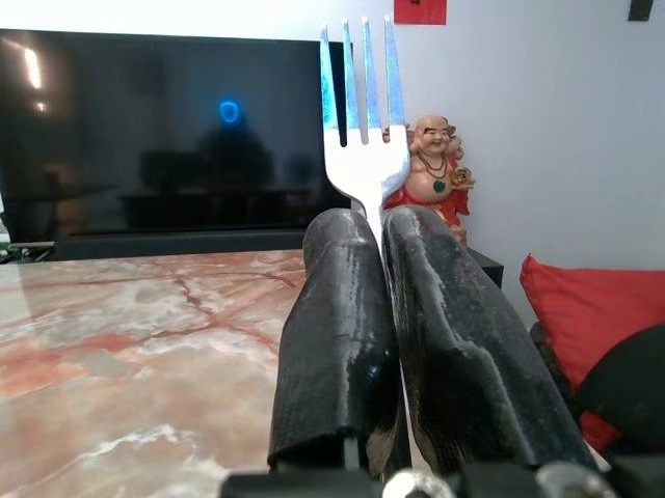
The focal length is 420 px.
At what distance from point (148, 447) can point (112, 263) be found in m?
0.56

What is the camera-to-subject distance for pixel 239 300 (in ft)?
1.92

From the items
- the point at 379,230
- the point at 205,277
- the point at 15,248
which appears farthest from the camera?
the point at 15,248

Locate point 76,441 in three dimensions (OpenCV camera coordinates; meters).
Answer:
(-0.196, 0.154, 0.315)

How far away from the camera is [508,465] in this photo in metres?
0.06

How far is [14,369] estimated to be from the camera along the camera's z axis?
41.5 centimetres

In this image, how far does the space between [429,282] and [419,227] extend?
18 mm

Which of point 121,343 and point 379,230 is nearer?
point 379,230

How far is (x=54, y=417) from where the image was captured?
0.34 meters

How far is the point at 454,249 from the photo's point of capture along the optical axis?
2.95 inches

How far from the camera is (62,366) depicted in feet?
1.38

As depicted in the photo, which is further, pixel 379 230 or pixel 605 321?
pixel 605 321

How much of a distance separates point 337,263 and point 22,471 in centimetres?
34.4

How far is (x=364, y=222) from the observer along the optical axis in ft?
0.30

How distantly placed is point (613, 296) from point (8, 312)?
1.04m

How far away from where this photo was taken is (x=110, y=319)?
0.53 meters

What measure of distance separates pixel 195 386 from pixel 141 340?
0.417ft

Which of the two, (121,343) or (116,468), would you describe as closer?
(116,468)

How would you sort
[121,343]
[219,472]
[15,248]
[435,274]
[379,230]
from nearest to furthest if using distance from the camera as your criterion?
[435,274], [379,230], [219,472], [121,343], [15,248]

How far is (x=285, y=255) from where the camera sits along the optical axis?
0.81 meters

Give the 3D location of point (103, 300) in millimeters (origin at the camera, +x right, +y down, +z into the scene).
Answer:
(-329, 86, 593)

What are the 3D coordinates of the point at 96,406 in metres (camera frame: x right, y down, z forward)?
(-0.205, 0.144, 0.357)

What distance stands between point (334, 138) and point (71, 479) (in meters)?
0.31
